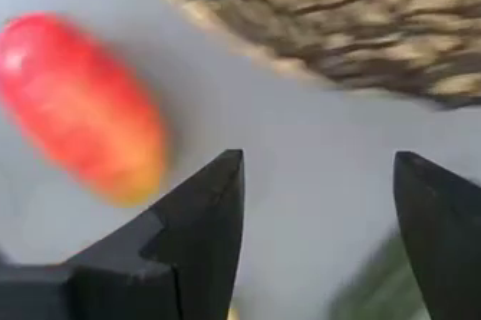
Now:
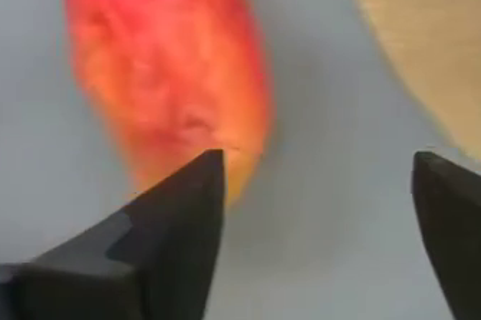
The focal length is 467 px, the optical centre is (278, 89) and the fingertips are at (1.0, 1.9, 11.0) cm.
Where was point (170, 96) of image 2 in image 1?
[88, 144]
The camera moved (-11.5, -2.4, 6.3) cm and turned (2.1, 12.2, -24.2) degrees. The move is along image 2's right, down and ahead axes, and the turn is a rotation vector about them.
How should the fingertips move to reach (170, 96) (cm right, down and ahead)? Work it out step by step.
Match in image 1: (88, 144)
Lens distortion: small
With the camera's turn undone = (88, 144) rotated by (-2.1, -12.2, 24.2) degrees = (-49, 53)
Parallax in x = -49 - 170 = -219 px
Pixels from centre = -49 - 278 = -327 px
Depth = (focal length · move right - pixels from centre · move ahead) / parallax = (467 · (-11.5) - (-327) · 6.3) / (-219) = (-5370.5 - (-2060.1)) / (-219) = -3310.4 / (-219) = 15.1 cm
Right of the camera = (x - centre x) · depth / focal length = (170 - 278) · 15.1 / 467 = -3.5 cm
Down from the camera = (y - centre y) · depth / focal length = (96 - 89) · 15.1 / 467 = 0.2 cm
From the fingertips = (right, down, depth) - fingertips = (-3.5, 0.2, 15.1) - (1.0, 1.9, 11.0) = (-4.5, -1.7, 4.1) cm
Between the fingers? no
